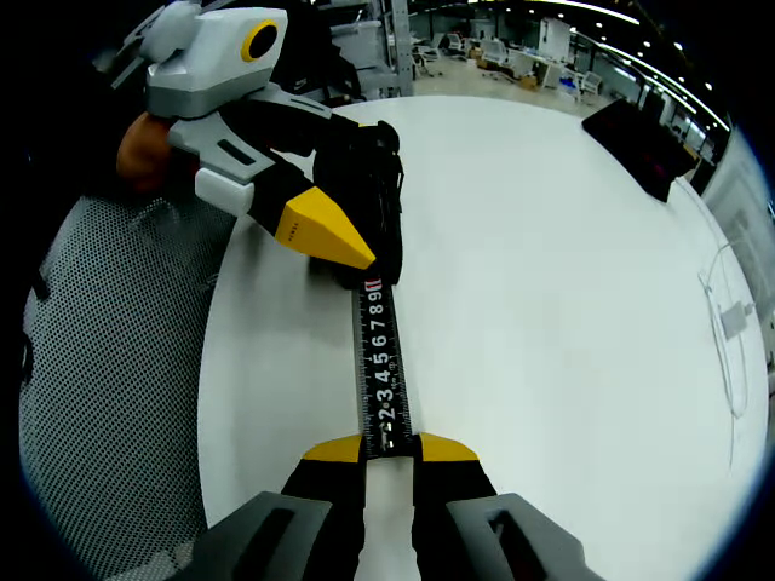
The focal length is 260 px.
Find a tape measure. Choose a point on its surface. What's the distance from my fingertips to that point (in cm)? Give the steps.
Where the fingertips would meet: at (398, 423), depth ≈ 12.5 cm
Tape measure: at (385, 418), depth ≈ 10.9 cm
Forward = object depth - fingertip depth = 10.9 - 12.5 = -1.6 cm
Right of the fingertips ≈ -0.6 cm
Down from the fingertips ≈ -1.1 cm
Total distance = sqrt(forward^2 + right^2 + down^2) = sqrt((-1.6)^2 + (-0.6)^2 + (-1.1)^2) = 2.0 cm
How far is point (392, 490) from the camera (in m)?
0.112
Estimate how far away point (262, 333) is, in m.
0.160
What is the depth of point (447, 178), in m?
0.212
